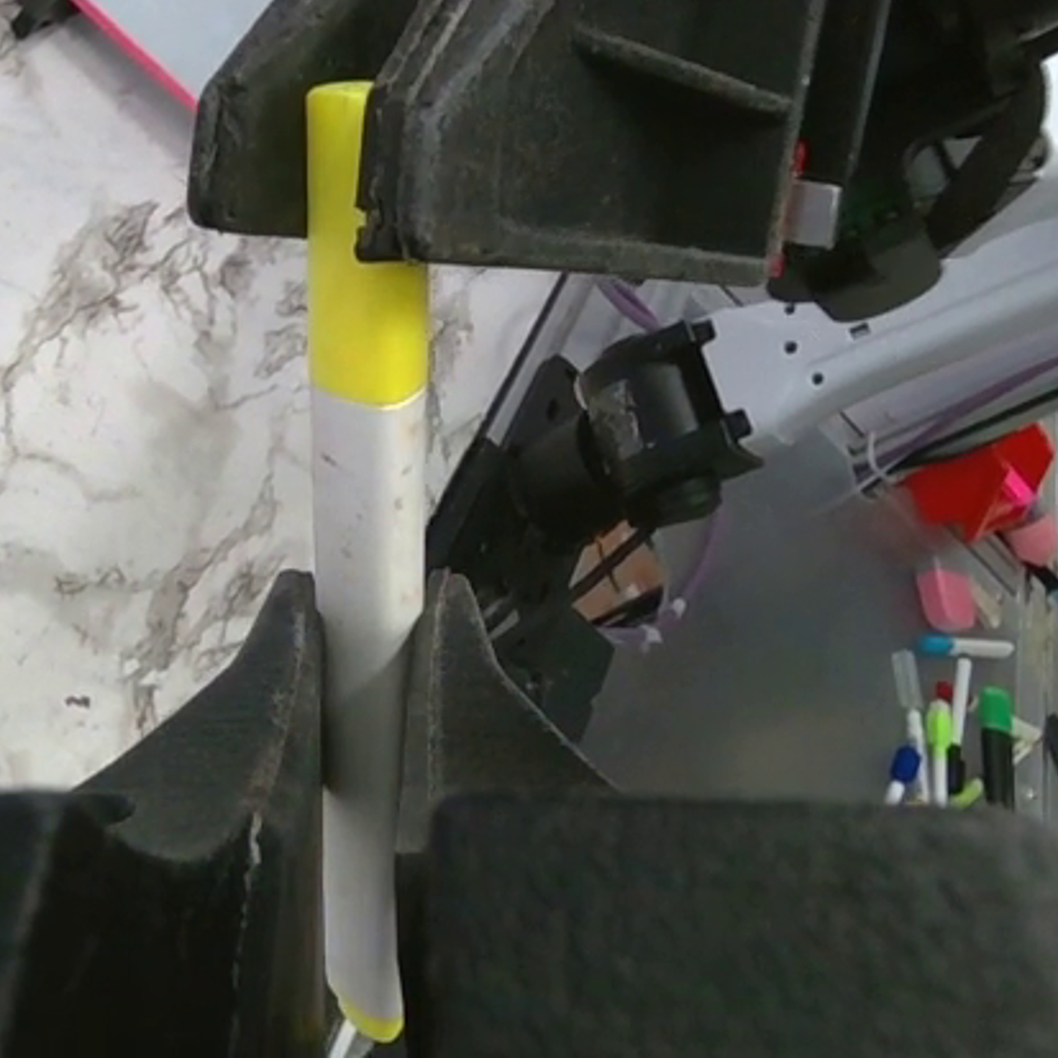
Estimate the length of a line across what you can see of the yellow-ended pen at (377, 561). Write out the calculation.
Actual size: about 1.2 cm
Edges: (313, 562), (423, 561)
Size in pixels = sqrt((423 - 313)^2 + (562 - 561)^2) = 110 px
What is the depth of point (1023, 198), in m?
0.31
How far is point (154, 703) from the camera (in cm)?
44.9
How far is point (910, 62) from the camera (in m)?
0.25
